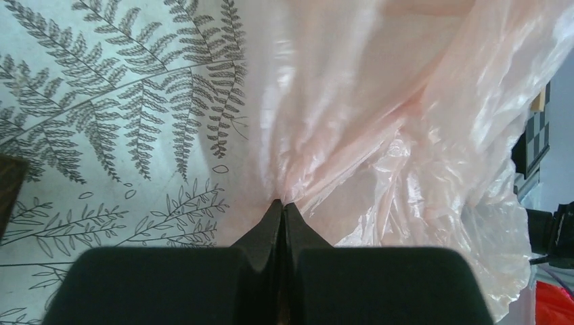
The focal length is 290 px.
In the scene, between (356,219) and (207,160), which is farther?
(356,219)

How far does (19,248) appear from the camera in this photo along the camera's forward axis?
10.9 centimetres

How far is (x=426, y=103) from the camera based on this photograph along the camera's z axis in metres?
0.19

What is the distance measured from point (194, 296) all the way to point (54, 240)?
4.75 inches

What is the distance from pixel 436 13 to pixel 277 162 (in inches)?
5.61

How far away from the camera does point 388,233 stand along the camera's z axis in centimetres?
19.8

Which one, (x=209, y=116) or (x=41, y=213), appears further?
(x=209, y=116)

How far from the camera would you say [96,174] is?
0.404 feet

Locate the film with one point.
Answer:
(379, 115)

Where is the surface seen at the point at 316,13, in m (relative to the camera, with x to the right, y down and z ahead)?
(0.017, -0.092, 0.175)

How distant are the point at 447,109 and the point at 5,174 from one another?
227mm

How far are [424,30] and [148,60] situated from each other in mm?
167

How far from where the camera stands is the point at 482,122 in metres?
0.20

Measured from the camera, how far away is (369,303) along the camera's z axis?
3.0cm

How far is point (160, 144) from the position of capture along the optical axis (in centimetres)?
13.9

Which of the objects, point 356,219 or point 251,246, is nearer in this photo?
point 251,246

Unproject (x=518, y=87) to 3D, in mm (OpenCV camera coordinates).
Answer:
(158, -54, 197)

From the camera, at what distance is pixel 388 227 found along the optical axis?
0.647 ft
